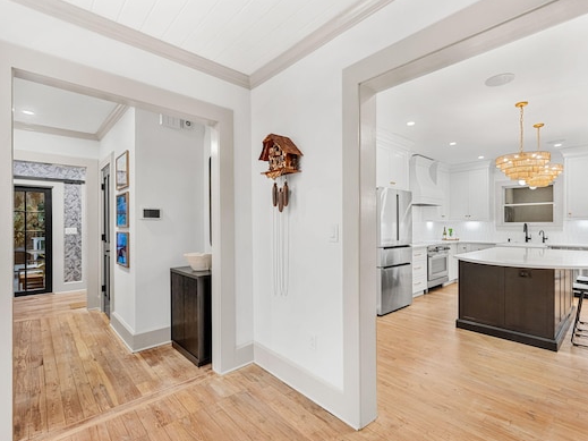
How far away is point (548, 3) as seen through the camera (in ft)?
4.07

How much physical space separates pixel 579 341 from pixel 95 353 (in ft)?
16.8

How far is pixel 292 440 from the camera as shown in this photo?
6.13 ft

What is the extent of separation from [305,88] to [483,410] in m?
2.64

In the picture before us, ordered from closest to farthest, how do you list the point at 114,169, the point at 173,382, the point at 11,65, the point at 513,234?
1. the point at 11,65
2. the point at 173,382
3. the point at 114,169
4. the point at 513,234

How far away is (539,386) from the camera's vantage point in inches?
92.5

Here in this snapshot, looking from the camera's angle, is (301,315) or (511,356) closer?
(301,315)

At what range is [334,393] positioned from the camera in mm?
2112

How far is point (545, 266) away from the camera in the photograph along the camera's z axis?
2893 mm

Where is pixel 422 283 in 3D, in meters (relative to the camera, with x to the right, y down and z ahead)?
(2.30, 1.13, 5.45)

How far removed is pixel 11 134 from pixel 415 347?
3.64 metres

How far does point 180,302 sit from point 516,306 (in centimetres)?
360

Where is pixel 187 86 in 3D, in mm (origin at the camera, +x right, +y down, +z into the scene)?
(-839, -1064, 2600)

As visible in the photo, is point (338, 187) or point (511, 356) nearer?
point (338, 187)

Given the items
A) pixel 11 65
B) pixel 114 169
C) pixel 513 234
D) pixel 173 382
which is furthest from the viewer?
pixel 513 234

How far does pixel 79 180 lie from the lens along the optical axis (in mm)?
6769

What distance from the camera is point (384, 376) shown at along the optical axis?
260 cm

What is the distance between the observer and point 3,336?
1.83 meters

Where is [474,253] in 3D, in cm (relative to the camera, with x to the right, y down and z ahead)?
(241, 44, 403)

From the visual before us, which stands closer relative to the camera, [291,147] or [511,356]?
[291,147]

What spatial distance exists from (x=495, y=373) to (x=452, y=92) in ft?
9.05

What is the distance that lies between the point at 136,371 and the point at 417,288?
433cm

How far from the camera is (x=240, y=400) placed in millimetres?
2318
